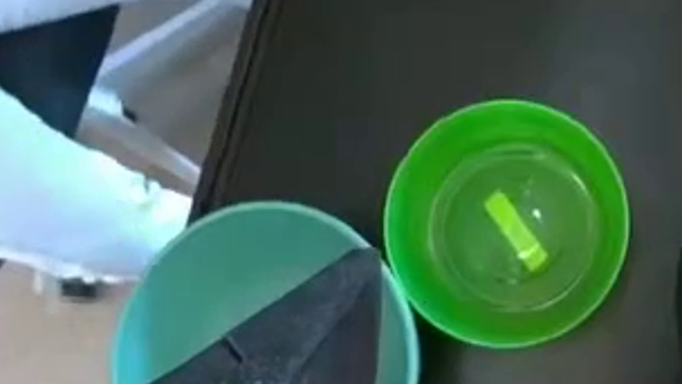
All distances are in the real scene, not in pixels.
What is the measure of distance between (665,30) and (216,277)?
27.1 cm

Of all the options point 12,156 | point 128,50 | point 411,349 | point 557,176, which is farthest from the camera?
point 128,50

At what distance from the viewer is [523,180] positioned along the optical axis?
0.383 m

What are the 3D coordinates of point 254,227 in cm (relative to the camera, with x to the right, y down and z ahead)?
(-4.0, 1.7, 36.9)

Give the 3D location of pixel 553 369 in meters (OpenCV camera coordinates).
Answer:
(0.109, 0.092, 0.367)

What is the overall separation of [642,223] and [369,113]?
0.166 metres

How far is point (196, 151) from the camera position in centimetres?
148.0

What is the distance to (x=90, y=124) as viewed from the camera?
1.380 m

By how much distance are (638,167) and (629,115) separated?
0.029 meters

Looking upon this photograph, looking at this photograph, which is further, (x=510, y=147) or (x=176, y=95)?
(x=176, y=95)

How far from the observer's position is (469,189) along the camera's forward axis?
0.392m

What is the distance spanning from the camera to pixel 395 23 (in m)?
0.427

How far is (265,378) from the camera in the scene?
2.75 inches

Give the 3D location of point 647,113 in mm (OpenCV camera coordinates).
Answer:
(163, -42, 366)

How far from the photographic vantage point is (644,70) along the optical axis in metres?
0.369

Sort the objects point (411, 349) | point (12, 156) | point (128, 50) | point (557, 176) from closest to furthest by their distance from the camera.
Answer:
point (411, 349)
point (557, 176)
point (12, 156)
point (128, 50)

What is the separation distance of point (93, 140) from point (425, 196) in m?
1.143

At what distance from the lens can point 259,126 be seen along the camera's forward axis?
17.71 inches

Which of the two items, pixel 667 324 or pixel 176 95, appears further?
pixel 176 95

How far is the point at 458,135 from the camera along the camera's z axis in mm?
367

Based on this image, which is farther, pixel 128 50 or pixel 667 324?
pixel 128 50

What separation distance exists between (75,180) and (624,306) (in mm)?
712

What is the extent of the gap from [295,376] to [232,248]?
31.2 centimetres
